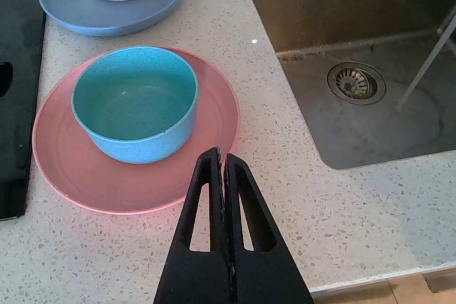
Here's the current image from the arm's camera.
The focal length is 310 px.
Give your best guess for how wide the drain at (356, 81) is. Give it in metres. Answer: 0.104 m
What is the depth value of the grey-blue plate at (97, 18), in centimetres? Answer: 34.4 cm
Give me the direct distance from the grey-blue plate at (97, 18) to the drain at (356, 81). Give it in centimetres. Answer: 46.5 cm
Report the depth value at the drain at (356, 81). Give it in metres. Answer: 0.560 m
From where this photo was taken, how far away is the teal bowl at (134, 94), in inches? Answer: 10.7 in
